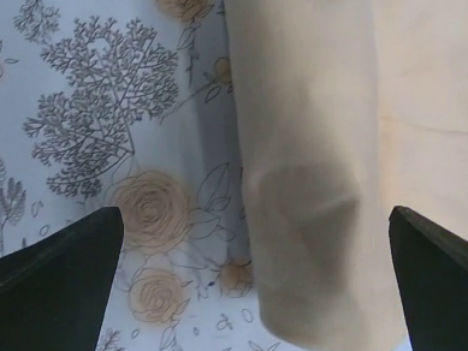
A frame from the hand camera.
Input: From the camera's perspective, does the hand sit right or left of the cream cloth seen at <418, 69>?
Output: left
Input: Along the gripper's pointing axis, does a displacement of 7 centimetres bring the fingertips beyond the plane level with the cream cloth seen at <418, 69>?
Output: no
